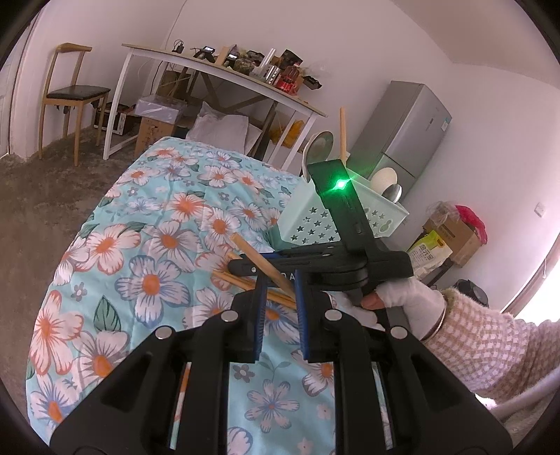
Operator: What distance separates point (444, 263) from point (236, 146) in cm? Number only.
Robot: 193
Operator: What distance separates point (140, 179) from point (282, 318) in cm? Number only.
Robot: 28
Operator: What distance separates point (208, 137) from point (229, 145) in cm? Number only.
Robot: 18
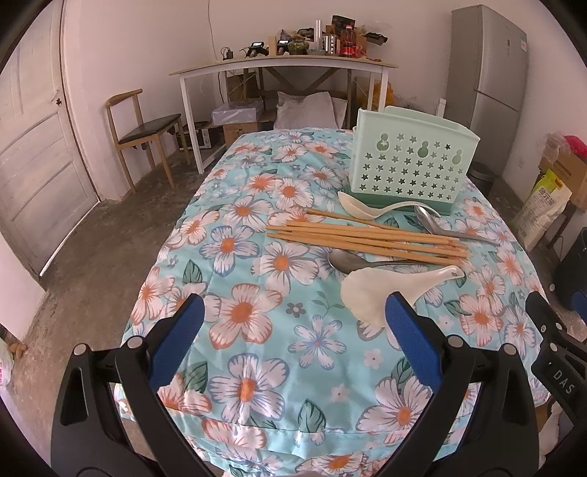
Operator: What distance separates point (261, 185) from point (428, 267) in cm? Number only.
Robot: 26
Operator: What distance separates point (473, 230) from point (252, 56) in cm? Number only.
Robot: 161
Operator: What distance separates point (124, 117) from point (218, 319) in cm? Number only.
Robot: 169
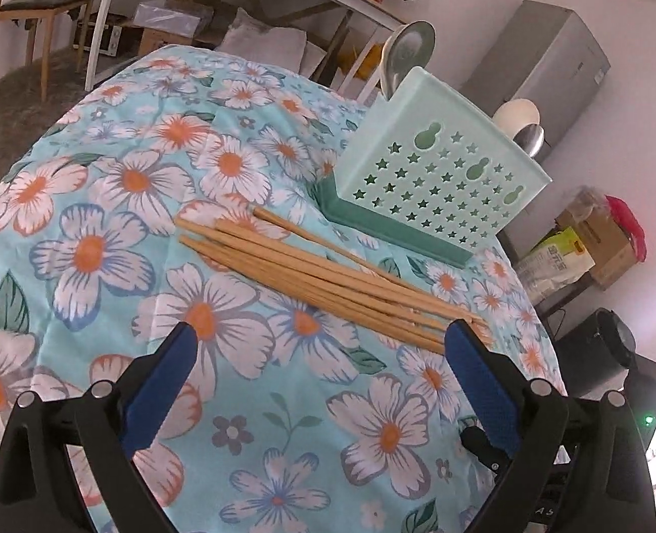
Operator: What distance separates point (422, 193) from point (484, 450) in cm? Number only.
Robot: 20
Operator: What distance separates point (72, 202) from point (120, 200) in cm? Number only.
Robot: 3
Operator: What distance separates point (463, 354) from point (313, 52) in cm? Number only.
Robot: 162
